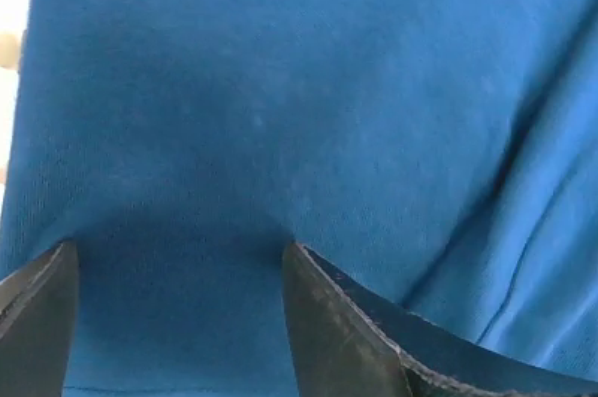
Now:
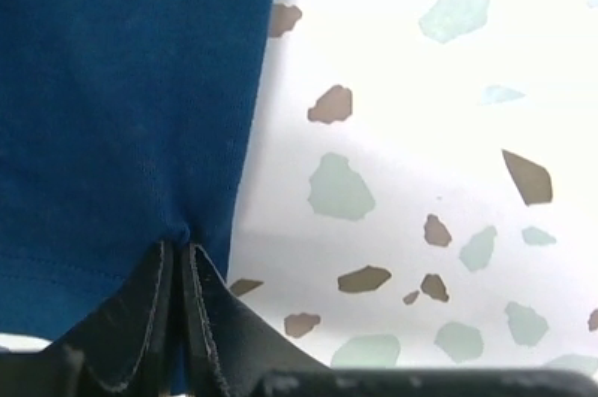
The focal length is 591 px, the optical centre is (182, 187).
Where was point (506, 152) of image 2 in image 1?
out of view
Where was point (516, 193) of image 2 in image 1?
out of view
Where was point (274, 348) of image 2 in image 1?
on the gripper
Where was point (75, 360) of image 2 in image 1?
on the gripper
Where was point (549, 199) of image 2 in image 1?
out of view
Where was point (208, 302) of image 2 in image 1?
on the gripper
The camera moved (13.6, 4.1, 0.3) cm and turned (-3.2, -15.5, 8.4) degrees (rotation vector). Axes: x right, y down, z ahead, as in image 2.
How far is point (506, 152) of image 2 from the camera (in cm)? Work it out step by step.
Match in image 1: out of view, so can't triangulate
Depth by eye ≈ 13.7 cm
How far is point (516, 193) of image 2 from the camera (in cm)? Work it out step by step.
Match in image 1: out of view, so can't triangulate
Depth by eye ≈ 14.1 cm
